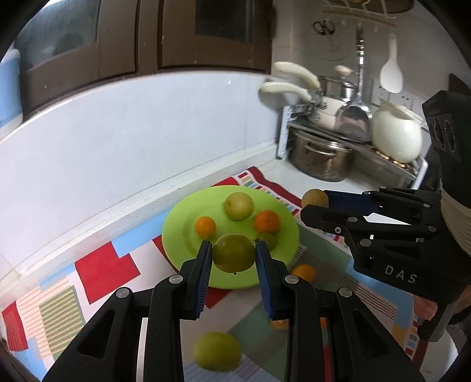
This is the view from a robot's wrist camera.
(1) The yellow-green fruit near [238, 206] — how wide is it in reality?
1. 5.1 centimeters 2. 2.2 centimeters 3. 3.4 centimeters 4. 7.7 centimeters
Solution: 1
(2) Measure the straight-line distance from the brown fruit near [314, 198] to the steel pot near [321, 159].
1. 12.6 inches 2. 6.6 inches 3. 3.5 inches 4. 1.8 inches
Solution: 1
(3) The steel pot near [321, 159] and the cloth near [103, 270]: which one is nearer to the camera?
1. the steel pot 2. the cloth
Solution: 2
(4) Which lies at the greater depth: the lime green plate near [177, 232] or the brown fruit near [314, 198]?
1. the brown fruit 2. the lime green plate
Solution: 2
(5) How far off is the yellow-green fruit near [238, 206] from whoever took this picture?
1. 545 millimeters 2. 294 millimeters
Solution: 2
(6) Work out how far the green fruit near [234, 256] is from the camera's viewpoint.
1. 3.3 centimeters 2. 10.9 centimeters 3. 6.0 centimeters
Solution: 2
